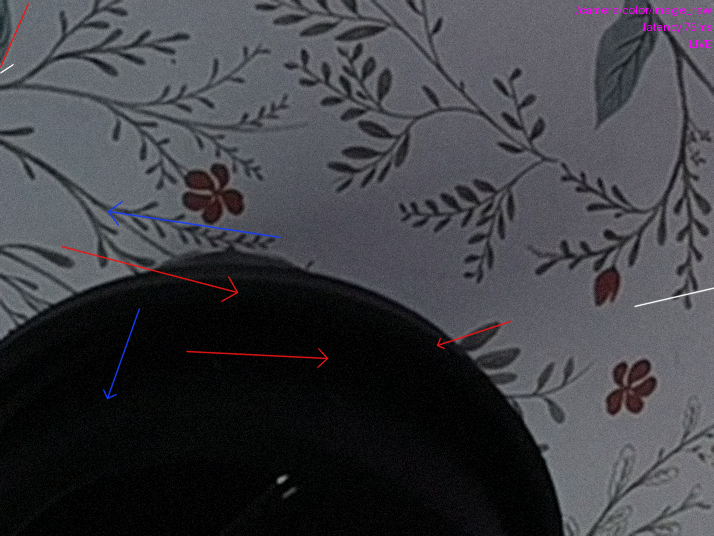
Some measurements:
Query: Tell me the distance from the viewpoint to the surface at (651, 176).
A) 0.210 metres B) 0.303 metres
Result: A
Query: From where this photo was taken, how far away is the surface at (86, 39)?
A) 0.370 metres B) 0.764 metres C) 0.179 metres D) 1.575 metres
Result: C
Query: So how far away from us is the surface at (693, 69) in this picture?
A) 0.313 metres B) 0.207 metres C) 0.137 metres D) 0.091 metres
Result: B
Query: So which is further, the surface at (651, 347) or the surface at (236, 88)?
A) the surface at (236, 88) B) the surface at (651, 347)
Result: B
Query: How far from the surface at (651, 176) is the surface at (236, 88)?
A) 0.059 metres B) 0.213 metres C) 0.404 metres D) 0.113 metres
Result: D
